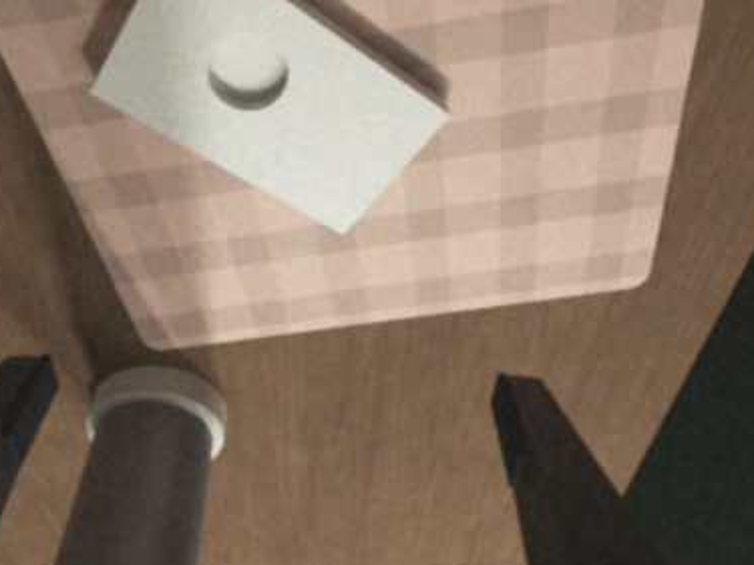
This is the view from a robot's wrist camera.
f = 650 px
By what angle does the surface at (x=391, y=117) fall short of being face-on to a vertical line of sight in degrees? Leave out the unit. 0
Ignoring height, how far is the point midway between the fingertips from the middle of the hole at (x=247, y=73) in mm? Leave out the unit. 27
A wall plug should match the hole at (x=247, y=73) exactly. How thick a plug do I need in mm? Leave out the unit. 36
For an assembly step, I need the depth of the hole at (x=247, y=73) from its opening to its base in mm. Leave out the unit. 8
